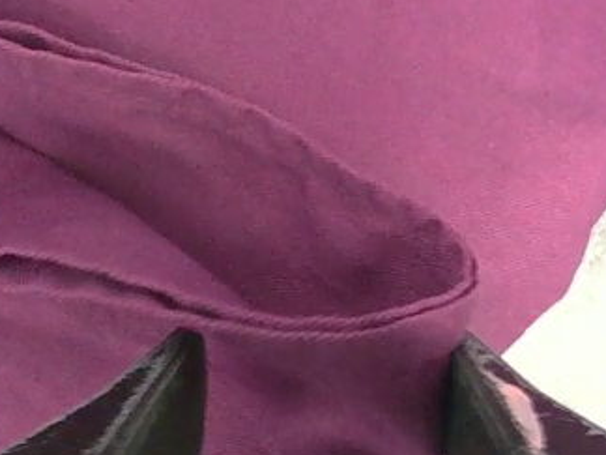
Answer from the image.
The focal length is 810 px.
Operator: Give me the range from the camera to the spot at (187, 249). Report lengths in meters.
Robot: I'd estimate 0.163 meters.
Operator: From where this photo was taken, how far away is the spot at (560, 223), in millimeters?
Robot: The camera is 190 millimeters from the spot at (560, 223).
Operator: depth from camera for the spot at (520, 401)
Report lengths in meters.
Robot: Around 0.102 meters.
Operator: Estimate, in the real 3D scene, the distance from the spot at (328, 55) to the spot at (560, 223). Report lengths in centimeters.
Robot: approx 6.9 centimeters
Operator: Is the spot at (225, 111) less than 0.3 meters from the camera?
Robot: Yes.
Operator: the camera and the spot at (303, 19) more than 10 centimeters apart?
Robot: Yes.
